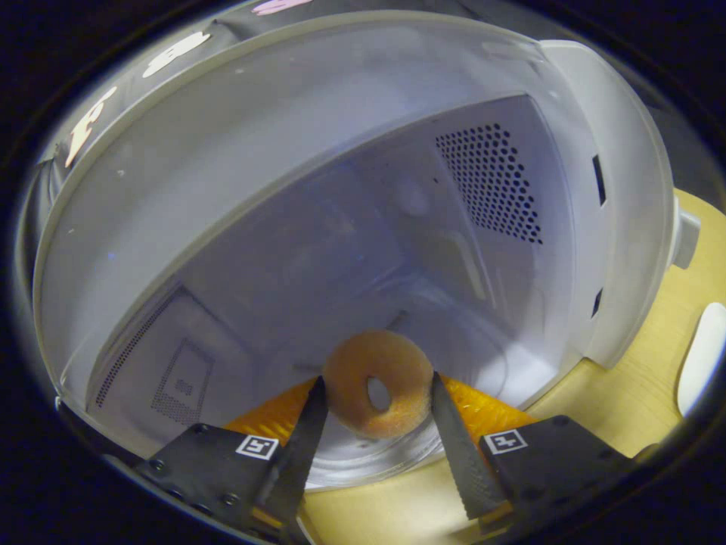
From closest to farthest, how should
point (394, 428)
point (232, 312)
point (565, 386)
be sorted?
point (394, 428) < point (565, 386) < point (232, 312)

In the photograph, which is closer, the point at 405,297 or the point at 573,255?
the point at 573,255

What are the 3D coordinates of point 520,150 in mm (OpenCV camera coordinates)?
(54, -50, 61)

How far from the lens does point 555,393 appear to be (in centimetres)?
12.8

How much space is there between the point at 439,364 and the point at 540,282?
115 mm

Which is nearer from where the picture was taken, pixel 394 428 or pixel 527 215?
pixel 527 215

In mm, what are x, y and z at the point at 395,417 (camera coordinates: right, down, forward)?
(17, 88, 107)

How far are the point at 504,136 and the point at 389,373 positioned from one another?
13.5 centimetres

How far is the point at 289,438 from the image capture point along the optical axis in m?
0.07

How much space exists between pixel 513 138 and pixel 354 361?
141 mm

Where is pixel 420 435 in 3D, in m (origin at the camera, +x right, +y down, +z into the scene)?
(0.039, 0.130, 0.130)

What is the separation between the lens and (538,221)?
0.08 metres

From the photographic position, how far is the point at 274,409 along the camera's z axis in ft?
0.30

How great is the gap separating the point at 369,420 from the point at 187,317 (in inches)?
9.86

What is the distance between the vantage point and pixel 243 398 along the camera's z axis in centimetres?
21.8

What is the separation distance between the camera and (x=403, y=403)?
11.1cm

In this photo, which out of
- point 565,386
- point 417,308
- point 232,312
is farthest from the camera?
point 232,312

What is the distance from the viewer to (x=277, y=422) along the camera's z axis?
0.08 metres

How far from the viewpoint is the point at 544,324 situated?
0.11 metres

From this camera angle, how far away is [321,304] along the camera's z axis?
299mm

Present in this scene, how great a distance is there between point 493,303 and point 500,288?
2.8 centimetres

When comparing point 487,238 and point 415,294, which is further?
point 415,294

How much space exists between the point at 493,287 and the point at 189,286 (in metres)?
0.31
